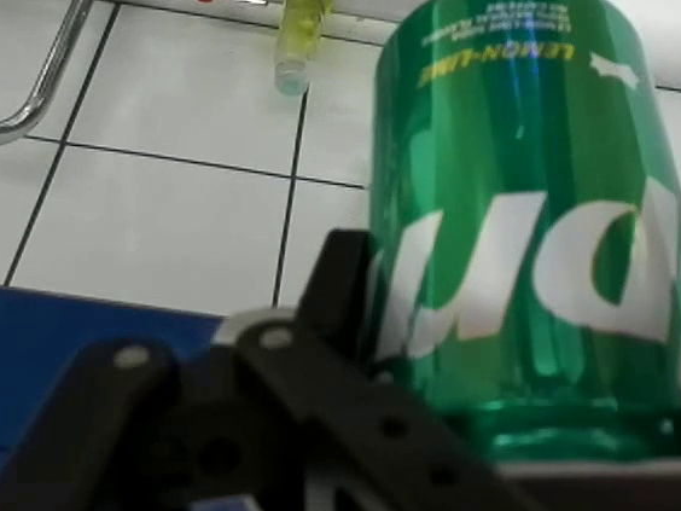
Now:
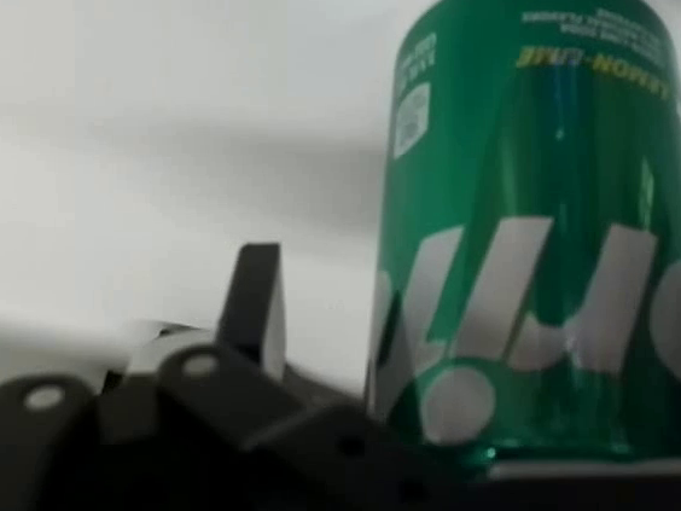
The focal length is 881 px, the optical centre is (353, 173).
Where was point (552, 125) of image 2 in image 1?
moved
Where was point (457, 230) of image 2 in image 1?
moved
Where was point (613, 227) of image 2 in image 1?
moved
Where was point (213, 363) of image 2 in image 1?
on the gripper
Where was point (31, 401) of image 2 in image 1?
on the gripper
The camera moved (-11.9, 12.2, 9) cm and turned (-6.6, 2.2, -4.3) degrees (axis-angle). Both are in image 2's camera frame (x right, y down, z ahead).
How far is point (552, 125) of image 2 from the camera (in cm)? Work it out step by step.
Same point in image 1: it moved, so can't triangulate
Depth by eye ≈ 14.5 cm
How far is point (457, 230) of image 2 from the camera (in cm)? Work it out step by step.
Same point in image 1: it moved, so can't triangulate
Depth by eye ≈ 14.0 cm
